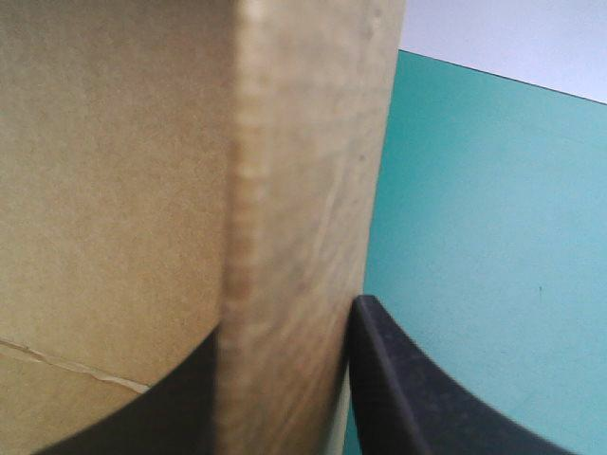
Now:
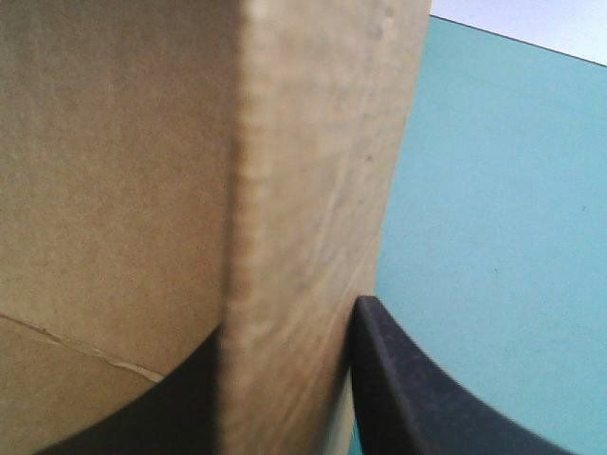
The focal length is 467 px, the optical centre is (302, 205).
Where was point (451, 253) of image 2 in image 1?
[488, 260]
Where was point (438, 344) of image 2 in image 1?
[472, 335]
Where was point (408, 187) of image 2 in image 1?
[452, 204]
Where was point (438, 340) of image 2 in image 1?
[472, 332]
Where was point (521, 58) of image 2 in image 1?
[560, 98]
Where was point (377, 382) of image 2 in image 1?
on the gripper
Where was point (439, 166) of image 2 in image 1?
[481, 187]
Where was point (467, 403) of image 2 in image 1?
on the gripper
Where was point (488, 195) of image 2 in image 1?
[524, 212]
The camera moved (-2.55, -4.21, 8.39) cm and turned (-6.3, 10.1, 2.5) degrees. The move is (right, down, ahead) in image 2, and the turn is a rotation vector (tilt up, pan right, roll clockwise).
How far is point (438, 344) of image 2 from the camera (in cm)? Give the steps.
In image 1: (472, 335)
Lens distortion: small
With the camera's turn undone = (472, 335) rotated by (6.3, -10.1, -2.5) degrees = (385, 271)
Parallax in y = 271 − 344 = -73 px
Pixels from centre = 271 − 205 = 66 px
Depth = (focal length × move down − pixels from centre × move ahead) ÷ parallax = (467 × (-4.21) − 66 × 8.39) ÷ (-73) = (-1966.07 − 553.74) ÷ (-73) = -2519.81 ÷ (-73) = 34.5 cm
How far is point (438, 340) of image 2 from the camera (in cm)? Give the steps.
In image 1: (472, 332)
Lens distortion: small
With the camera's turn undone = (472, 332) rotated by (6.3, -10.1, -2.5) degrees = (385, 268)
Parallax in y = 268 − 340 = -72 px
Pixels from centre = 268 − 205 = 63 px
Depth = (focal length × move down − pixels from centre × move ahead) ÷ parallax = (467 × (-4.21) − 63 × 8.39) ÷ (-72) = (-1966.07 − 528.57) ÷ (-72) = -2494.64 ÷ (-72) = 34.6 cm
